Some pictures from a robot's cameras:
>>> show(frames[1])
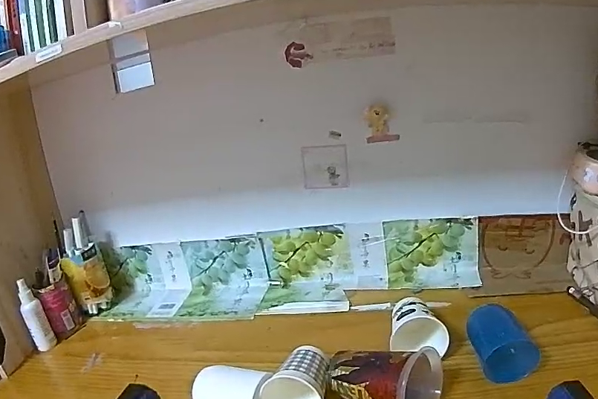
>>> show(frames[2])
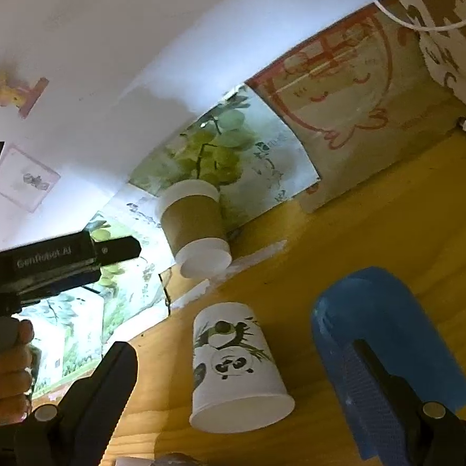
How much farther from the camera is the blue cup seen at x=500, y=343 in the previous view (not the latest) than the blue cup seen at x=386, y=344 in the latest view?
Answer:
35.2 cm
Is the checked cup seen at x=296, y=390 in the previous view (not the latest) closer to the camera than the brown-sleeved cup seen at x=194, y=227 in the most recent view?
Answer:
no
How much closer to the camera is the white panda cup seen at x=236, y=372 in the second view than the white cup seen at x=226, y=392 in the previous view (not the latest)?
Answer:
29.4 cm
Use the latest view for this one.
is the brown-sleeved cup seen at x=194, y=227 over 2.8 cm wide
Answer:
yes
